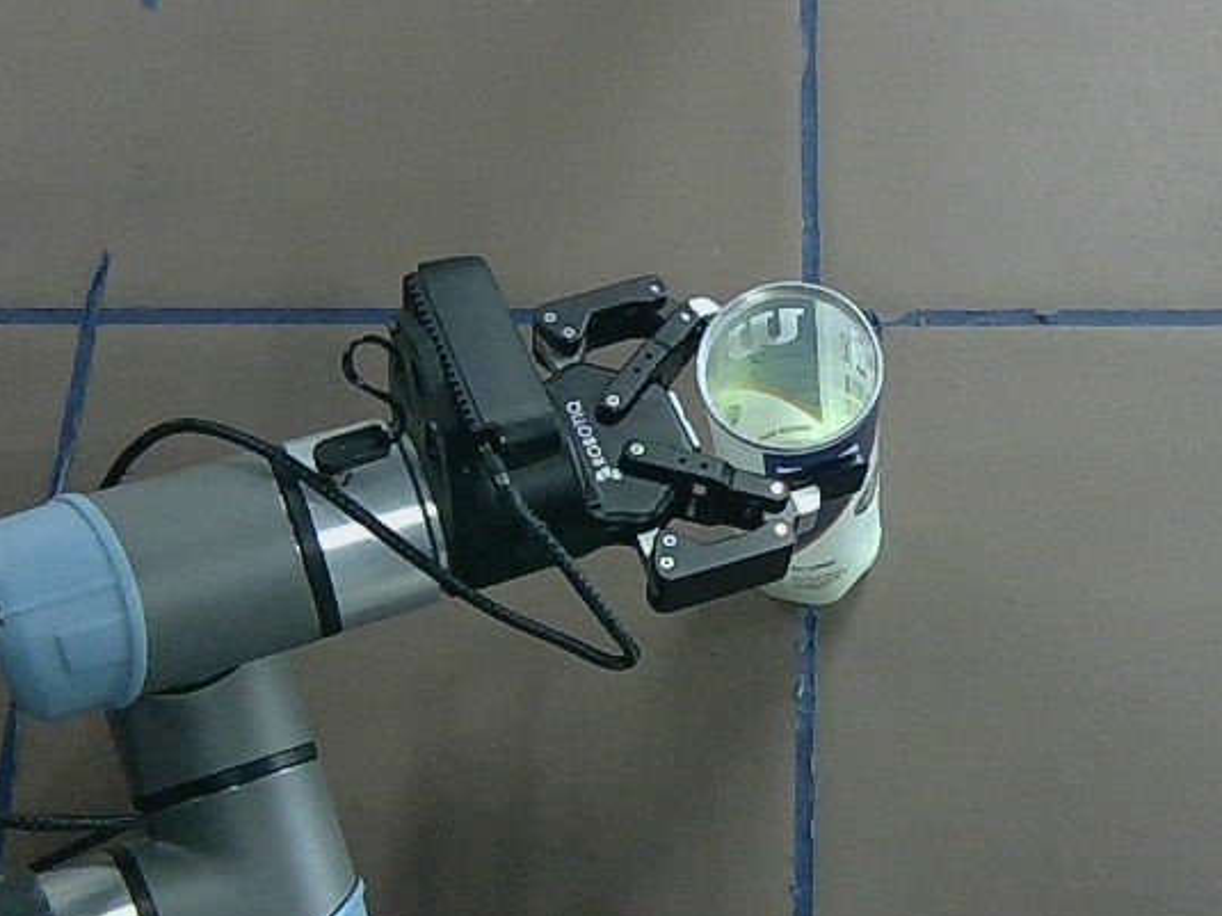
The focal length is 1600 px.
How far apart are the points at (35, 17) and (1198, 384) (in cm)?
73.0
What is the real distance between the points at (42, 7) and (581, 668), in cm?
54.5
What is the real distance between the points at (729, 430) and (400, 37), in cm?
45.4
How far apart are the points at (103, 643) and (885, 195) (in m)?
0.53
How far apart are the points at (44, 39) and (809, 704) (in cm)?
61.8
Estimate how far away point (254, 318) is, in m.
0.89
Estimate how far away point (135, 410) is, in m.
0.87
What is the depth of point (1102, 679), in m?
0.82
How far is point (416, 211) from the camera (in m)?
0.92
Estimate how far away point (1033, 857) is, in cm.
79.3
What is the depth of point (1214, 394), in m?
0.89
